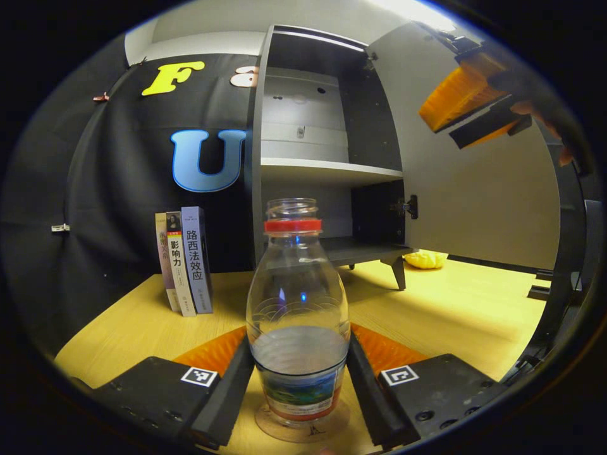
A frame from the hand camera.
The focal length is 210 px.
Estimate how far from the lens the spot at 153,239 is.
0.635 m.
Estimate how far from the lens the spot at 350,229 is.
0.695 m.
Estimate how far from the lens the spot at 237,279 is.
0.647 m.
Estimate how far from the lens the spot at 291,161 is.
0.343 m.
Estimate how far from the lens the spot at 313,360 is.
0.081 m.
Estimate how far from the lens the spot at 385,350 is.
0.087 m.
